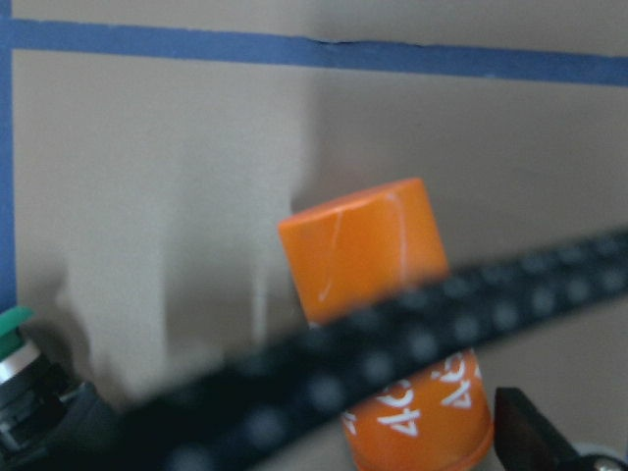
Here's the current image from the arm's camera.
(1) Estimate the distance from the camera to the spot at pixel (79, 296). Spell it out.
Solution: Seventeen centimetres
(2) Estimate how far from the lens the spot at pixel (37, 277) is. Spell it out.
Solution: Seventeen centimetres
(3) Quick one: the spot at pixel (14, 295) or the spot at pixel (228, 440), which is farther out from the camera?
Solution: The spot at pixel (14, 295)
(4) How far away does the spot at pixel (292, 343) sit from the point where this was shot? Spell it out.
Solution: Thirteen centimetres
